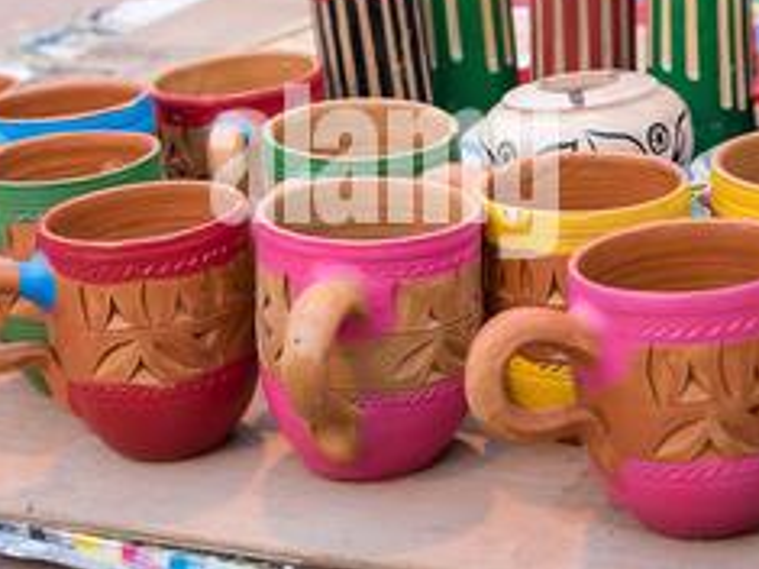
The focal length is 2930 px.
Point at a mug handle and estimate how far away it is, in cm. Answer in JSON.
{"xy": [314, 363], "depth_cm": 108.1}
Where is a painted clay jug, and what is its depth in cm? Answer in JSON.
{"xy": [586, 118], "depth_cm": 123.3}
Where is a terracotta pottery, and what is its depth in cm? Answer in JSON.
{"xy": [676, 370], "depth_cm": 105.6}
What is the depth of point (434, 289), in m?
1.12
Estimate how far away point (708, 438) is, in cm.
106.4
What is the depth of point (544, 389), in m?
1.17
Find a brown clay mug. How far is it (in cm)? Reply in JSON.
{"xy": [127, 315], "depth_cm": 115.2}
